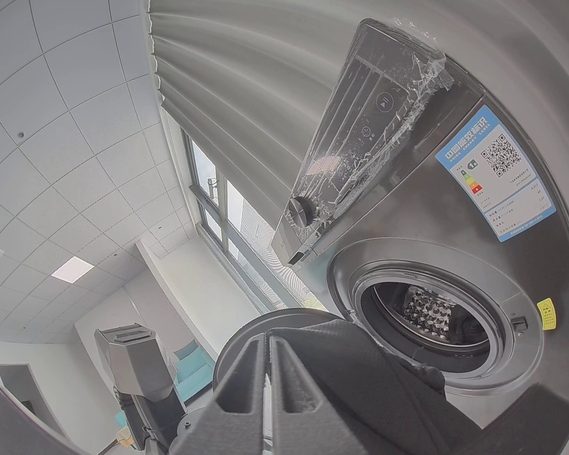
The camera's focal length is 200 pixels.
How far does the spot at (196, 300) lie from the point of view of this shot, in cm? ~351.5 centimeters.
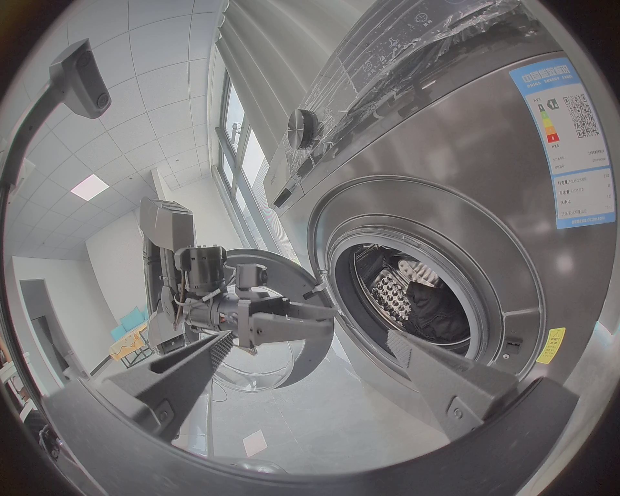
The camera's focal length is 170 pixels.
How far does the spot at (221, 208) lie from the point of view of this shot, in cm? ~348.8 centimeters.
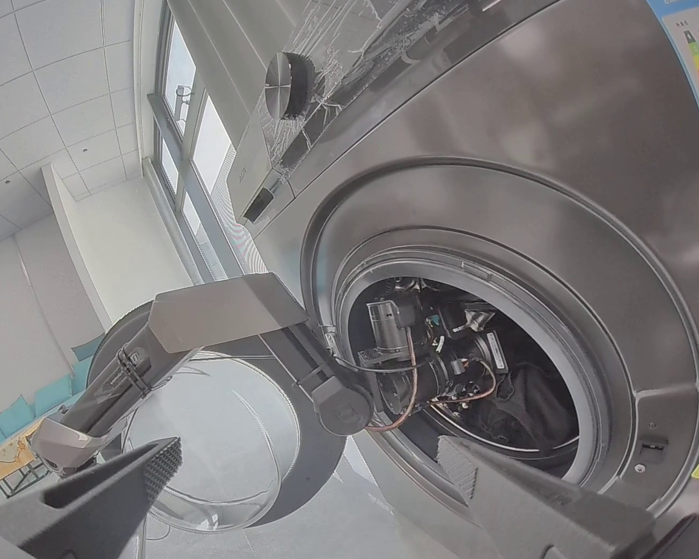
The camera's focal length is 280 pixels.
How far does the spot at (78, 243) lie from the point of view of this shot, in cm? ~208.2 centimeters.
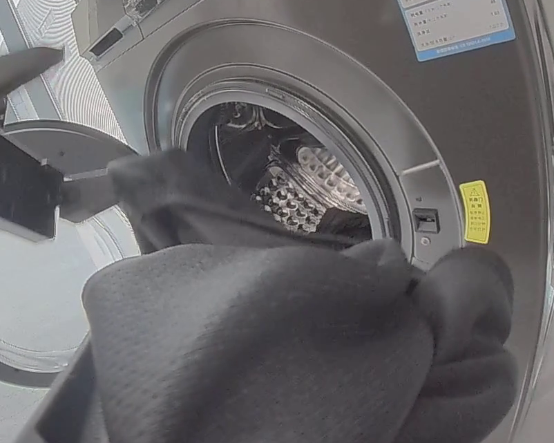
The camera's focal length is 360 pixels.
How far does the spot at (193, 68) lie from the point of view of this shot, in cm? ~39.0 centimeters.
